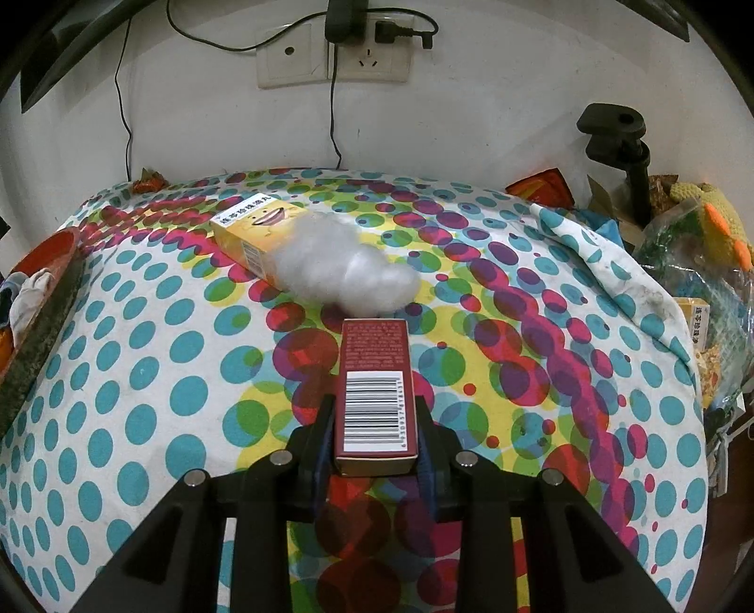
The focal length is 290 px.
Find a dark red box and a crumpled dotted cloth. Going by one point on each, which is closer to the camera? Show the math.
Dark red box: pixel (375, 391), depth ≈ 10.5 cm
Crumpled dotted cloth: pixel (608, 263), depth ≈ 17.6 cm
Depths: 10.5 < 17.6
Closer: dark red box
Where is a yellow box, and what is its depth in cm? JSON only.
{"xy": [254, 231], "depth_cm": 17.2}
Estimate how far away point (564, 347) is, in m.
0.155
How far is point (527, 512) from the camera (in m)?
0.060
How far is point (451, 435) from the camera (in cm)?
8.9
